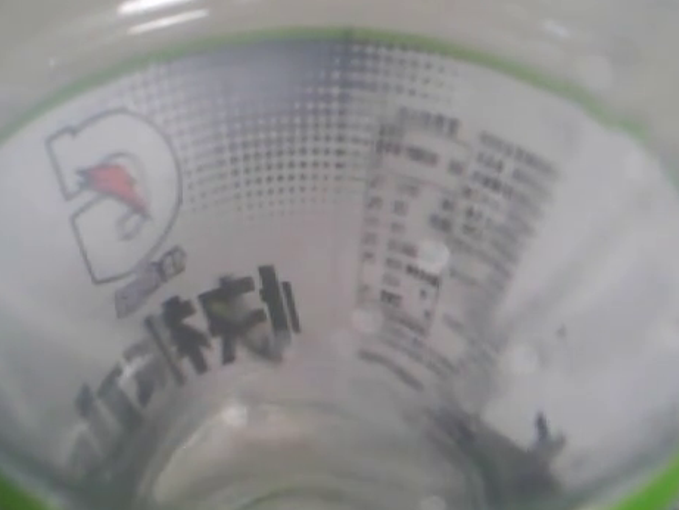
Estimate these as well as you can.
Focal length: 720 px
> How much more remote from the camera is the spot at pixel 669,106 than the spot at pixel 607,238 (centimetres)? A rough figure will do. Just the number.
5
> How much distance separates the camera from the spot at pixel 620,114 (centimetres)? A rough figure will do. Just the number.
33
> So how far away from us is the spot at pixel 656,168 in this picture (centimetres)? A rough figure will do. Just the number.
31
> Say the depth of the spot at pixel 563,149. Use centimetres. A rough figure will do. Just the number.
31
> What's the distance from my viewpoint to the spot at pixel 507,109 (centimetres)? A rough figure will do. Just the number.
31
> Calculate the distance from the spot at pixel 656,168 to the spot at pixel 457,70. Use centimetres. A rough figure will do. Just the number.
9
